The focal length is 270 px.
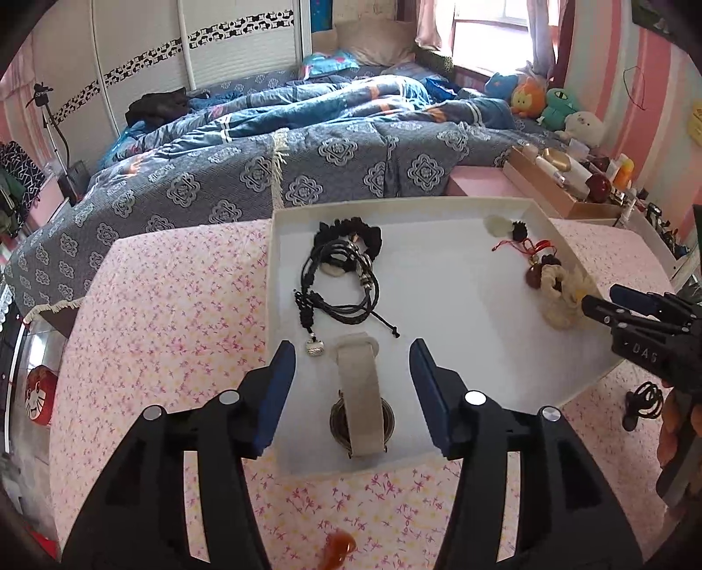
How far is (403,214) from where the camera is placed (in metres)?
0.286

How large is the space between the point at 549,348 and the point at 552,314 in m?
0.037

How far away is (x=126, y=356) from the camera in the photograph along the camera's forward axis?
188 millimetres

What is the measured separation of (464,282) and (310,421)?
18.5cm

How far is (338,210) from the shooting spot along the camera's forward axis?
26.7 cm

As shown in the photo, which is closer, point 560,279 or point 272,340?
point 272,340

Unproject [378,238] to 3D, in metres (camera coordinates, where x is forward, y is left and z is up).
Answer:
(0.258, -0.027, 0.040)

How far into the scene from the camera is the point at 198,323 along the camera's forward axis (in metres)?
0.217

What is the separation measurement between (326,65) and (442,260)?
6.525 ft

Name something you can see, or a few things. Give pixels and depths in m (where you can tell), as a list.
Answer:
- blue patterned quilt (263, 166): 0.497 m
- black hair tie (641, 404)
- black scrunchie (349, 232): 0.258 m
- beige strap (359, 390): 0.145 m
- white tray (439, 205): 0.285 m

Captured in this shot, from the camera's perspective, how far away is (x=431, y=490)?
5.37 inches

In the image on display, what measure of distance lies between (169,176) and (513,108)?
1.333m

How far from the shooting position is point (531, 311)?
8.84 inches

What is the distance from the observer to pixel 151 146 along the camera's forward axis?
1.004 meters

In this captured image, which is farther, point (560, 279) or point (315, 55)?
point (315, 55)

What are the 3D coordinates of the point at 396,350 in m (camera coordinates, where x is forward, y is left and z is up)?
(0.205, -0.036, -0.055)

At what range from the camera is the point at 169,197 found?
0.473 meters
